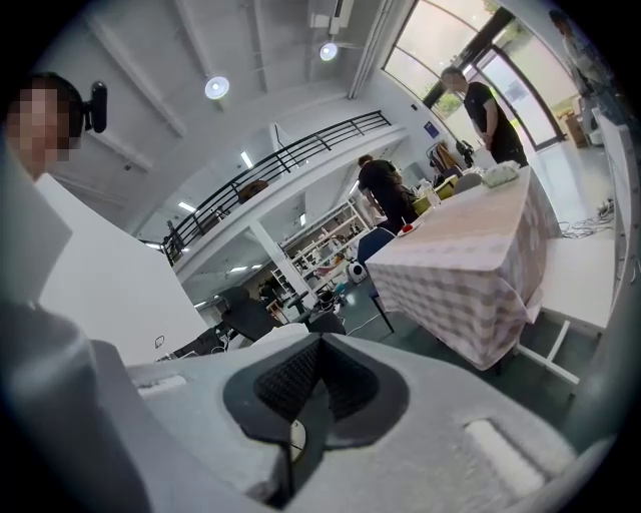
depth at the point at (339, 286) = 118.6 in
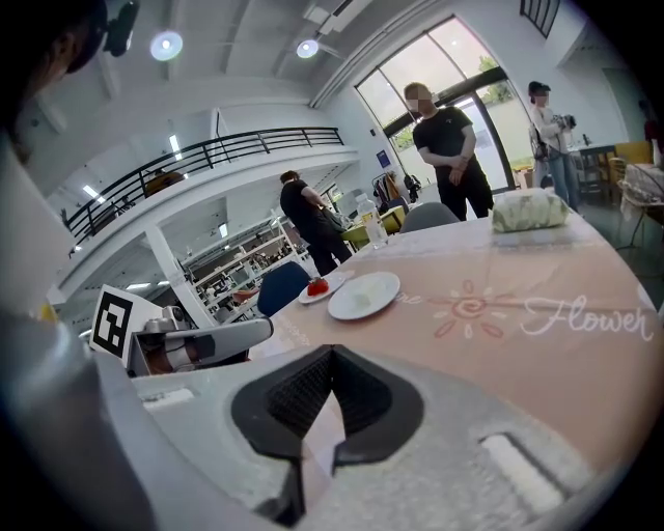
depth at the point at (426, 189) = 125.7 in
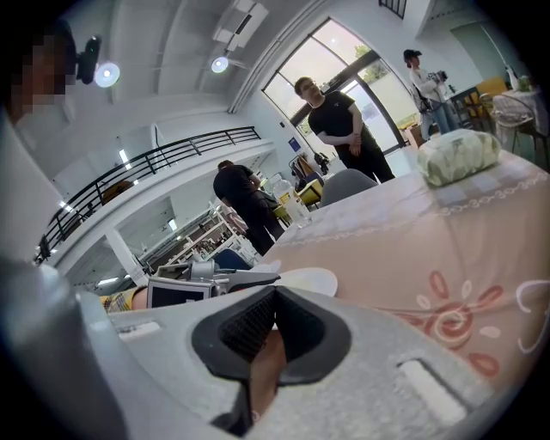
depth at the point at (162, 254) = 93.0 in
